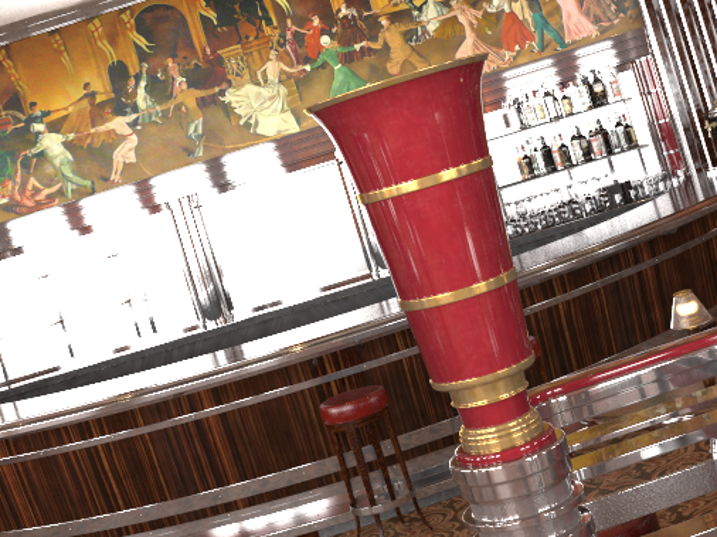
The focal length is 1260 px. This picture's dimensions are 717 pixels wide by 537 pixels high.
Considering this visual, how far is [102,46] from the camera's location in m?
9.64

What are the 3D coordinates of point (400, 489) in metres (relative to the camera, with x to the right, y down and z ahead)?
(0.21, 1.14, 6.63)

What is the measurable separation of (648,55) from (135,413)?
195 inches

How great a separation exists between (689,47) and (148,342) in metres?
4.75

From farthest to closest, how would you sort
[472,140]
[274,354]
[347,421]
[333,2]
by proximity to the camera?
[333,2]
[274,354]
[347,421]
[472,140]

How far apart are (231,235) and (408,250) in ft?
25.0

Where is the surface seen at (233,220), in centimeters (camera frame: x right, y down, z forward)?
(-100, -38, 996)

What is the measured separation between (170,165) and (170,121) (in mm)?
342

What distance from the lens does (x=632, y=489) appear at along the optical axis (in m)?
2.96

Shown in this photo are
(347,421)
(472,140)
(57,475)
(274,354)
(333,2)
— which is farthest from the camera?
(333,2)

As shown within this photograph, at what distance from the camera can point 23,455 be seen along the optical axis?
7280 mm

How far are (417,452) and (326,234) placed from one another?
10.7 ft

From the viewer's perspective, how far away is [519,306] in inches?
98.9

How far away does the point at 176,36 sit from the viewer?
31.6ft

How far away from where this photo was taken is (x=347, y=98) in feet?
7.77

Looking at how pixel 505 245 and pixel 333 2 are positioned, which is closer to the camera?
pixel 505 245

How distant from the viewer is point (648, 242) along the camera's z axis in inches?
297

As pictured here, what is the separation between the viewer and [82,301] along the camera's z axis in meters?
10.0

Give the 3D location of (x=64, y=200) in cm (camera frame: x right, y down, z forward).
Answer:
(-230, -53, 976)

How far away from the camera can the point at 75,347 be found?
10.1 meters

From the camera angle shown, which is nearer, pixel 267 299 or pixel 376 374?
pixel 376 374

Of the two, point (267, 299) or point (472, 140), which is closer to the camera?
point (472, 140)

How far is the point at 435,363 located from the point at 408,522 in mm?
4338
